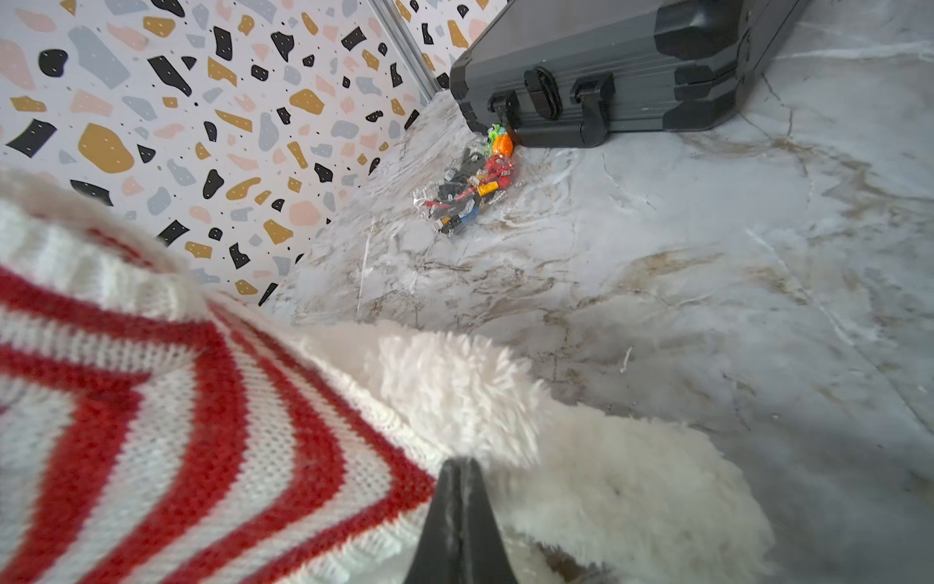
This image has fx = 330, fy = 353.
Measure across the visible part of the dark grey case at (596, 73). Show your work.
Real span ≈ 32.3 cm
Edge pixels: (451, 73), (759, 73)
Span in the image = 759 - 451 = 308 px
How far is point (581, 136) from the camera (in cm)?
34.9
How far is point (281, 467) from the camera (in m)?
0.10
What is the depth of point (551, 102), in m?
0.35
